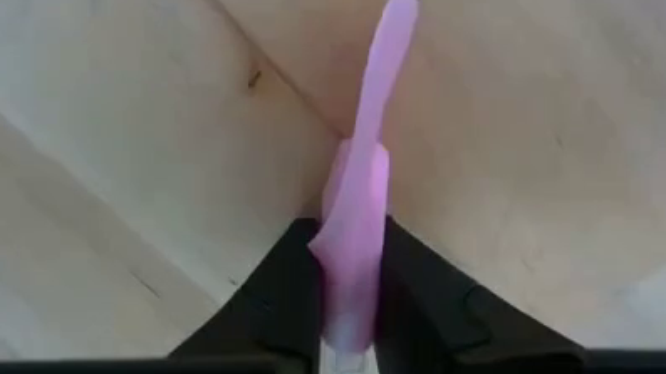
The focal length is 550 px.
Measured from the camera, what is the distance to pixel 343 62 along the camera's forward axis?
70mm

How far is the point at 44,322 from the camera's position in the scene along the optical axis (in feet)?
0.278

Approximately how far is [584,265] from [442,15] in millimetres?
44

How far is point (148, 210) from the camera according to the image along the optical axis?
77 millimetres

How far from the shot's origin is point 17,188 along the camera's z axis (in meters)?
0.075

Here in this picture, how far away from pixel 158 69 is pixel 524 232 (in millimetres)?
56

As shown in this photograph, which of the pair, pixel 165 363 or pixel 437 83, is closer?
pixel 165 363

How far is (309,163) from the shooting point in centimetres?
7.5

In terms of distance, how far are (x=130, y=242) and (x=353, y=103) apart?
0.038 m

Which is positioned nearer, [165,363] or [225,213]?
[165,363]

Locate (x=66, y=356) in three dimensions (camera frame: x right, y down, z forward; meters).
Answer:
(-0.044, 0.028, 0.088)

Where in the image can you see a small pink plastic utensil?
(363, 175)

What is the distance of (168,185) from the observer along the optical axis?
0.076 metres

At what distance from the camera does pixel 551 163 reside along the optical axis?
7.7 centimetres

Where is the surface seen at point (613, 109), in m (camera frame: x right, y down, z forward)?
(0.037, -0.010, 0.074)

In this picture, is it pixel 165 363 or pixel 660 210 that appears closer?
pixel 165 363

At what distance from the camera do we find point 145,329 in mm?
86

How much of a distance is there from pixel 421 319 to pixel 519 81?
0.033 metres
